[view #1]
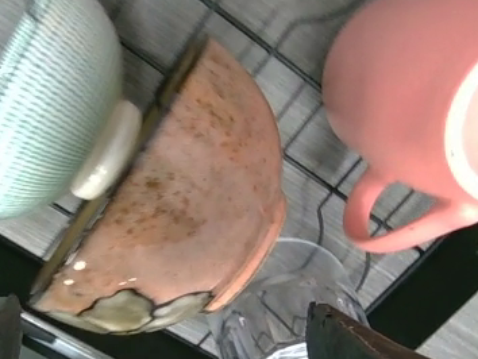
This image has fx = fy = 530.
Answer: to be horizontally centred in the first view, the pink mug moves left.
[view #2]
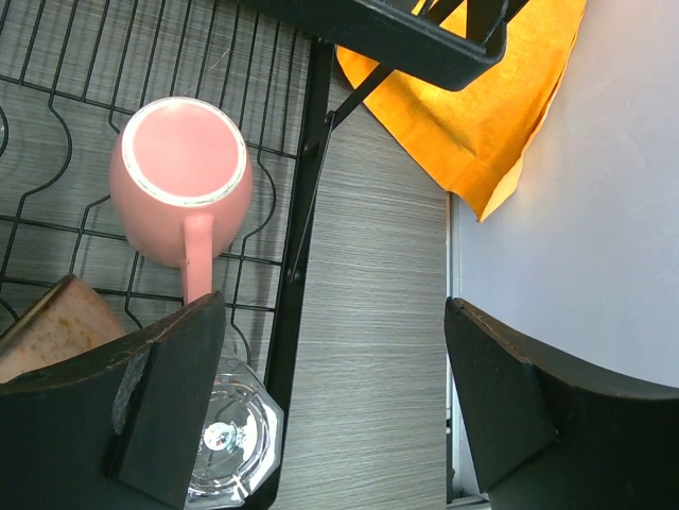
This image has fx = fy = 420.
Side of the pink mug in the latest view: left.
